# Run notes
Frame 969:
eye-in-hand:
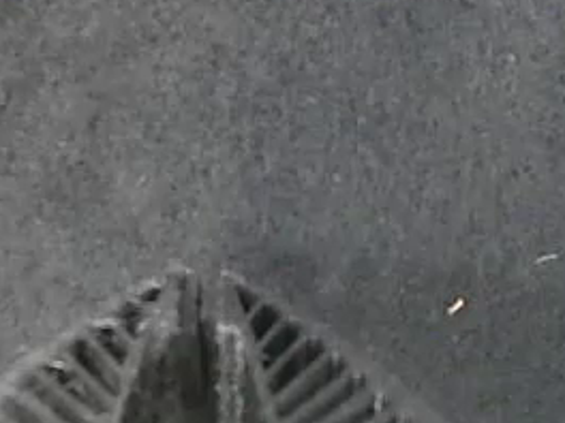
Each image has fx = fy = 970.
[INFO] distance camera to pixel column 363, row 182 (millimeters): 145
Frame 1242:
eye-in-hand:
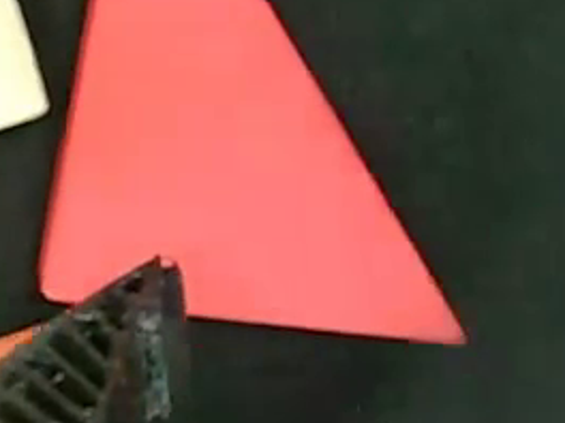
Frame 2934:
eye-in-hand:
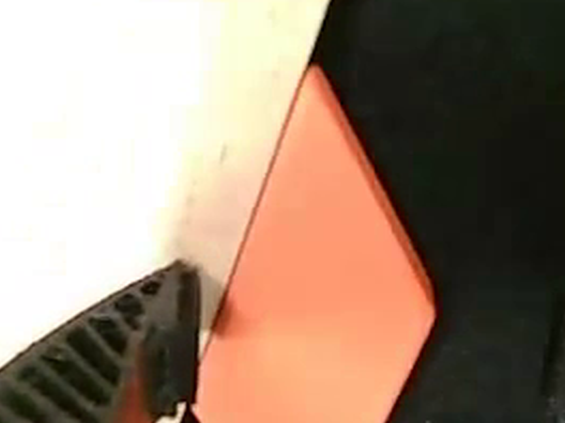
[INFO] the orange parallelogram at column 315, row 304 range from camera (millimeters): 125
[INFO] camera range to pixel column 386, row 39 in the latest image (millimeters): 107
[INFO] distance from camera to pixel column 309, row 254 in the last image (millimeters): 121
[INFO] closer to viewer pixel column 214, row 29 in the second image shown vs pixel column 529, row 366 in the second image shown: pixel column 214, row 29 in the second image shown
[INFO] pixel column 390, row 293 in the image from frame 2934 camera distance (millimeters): 123
